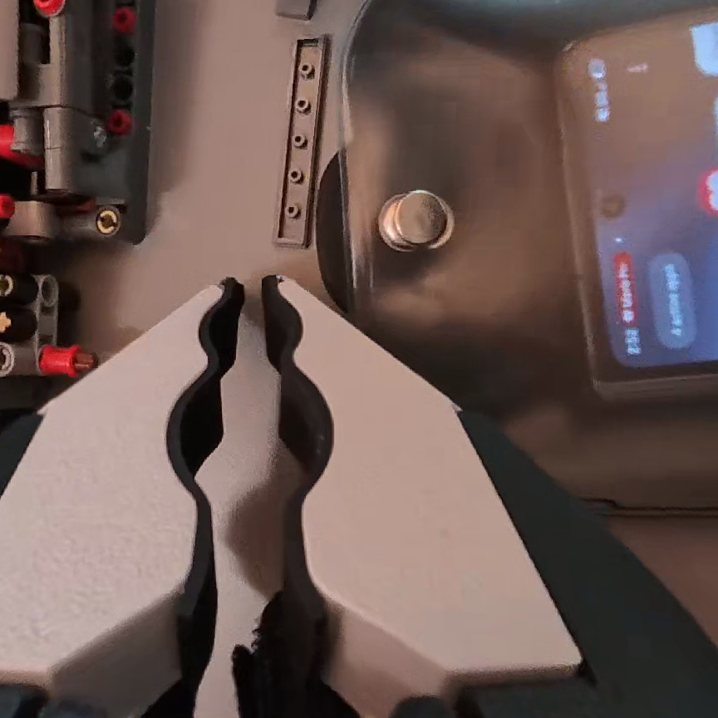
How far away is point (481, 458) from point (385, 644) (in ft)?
0.102

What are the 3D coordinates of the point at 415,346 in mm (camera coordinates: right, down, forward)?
(10, -2, 132)

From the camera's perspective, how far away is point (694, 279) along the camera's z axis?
0.127 meters

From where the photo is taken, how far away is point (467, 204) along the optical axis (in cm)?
13.0

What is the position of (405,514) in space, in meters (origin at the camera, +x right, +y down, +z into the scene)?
(0.005, 0.018, 0.081)

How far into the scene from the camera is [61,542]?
71mm

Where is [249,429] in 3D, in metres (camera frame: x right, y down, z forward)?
(-0.027, 0.016, 0.155)

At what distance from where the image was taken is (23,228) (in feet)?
0.465

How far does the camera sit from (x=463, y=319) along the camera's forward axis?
13.1 cm

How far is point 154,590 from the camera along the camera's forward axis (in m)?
0.068

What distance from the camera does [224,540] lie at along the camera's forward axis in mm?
156

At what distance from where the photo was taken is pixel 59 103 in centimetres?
12.4

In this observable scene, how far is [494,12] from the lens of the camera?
133 millimetres
